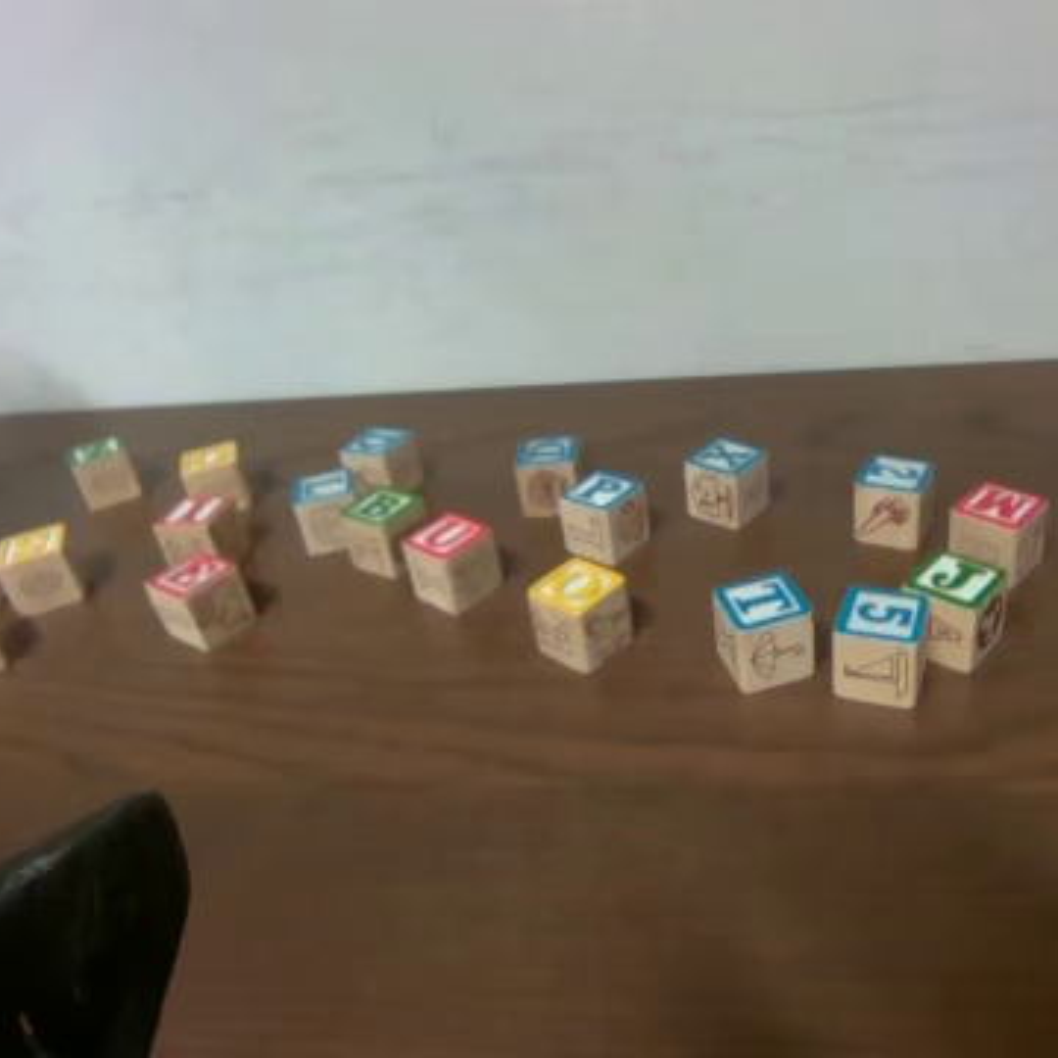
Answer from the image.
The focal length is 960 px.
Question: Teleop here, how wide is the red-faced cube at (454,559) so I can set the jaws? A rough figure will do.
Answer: Approximately 4cm.

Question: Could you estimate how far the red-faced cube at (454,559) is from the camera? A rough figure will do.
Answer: Estimated at 41cm.

